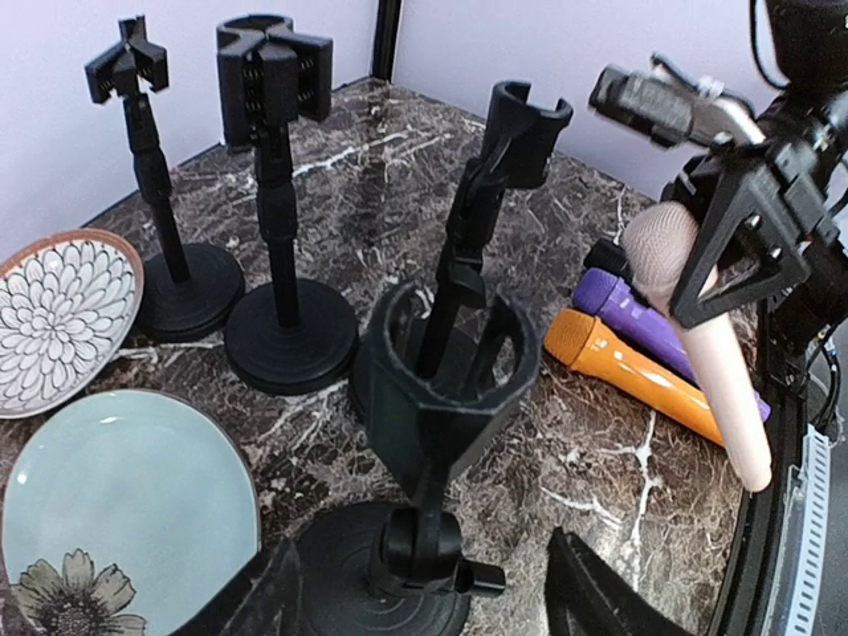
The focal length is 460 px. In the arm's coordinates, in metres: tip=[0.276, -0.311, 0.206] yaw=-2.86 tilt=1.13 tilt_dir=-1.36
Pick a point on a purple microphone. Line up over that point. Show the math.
Purple microphone: pixel (602, 294)
Where the gripper would land: (416, 568)
Error right in the picture ~ 0.188 m
Error up in the picture ~ 0.246 m
Picture right, in the arm's axes = (cos(yaw), sin(yaw)) = (cos(-2.86), sin(-2.86)) = (-0.961, -0.278)
Picture up, in the arm's axes = (-sin(yaw), cos(yaw)) = (0.278, -0.961)
Move = error right * picture right + error up * picture up = 0.188 * (-0.961, -0.278) + 0.246 * (0.278, -0.961) = (-0.112, -0.289) m
New position = tip + move = (0.276, -0.311) + (-0.112, -0.289) = (0.164, -0.600) m
Distance to move = sqrt((-0.112)**2 + (-0.289)**2) = 0.310 m
Lined up before moving (within 0.02 m)? 0.310 >= 0.02, so no
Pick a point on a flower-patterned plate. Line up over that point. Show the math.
Flower-patterned plate: pixel (72, 288)
Where the gripper would land: (416, 568)
Error right in the picture ~ -0.303 m
Error up in the picture ~ 0.230 m
Picture right, in the arm's axes = (cos(yaw), sin(yaw)) = (cos(-2.86), sin(-2.86)) = (-0.961, -0.278)
Picture up, in the arm's axes = (-sin(yaw), cos(yaw)) = (0.278, -0.961)
Move = error right * picture right + error up * picture up = -0.303 * (-0.961, -0.278) + 0.230 * (0.278, -0.961) = (0.355, -0.137) m
New position = tip + move = (0.276, -0.311) + (0.355, -0.137) = (0.631, -0.448) m
Distance to move = sqrt(0.355**2 + (-0.137)**2) = 0.381 m
Lined up before moving (within 0.02 m)? 0.381 >= 0.02, so no
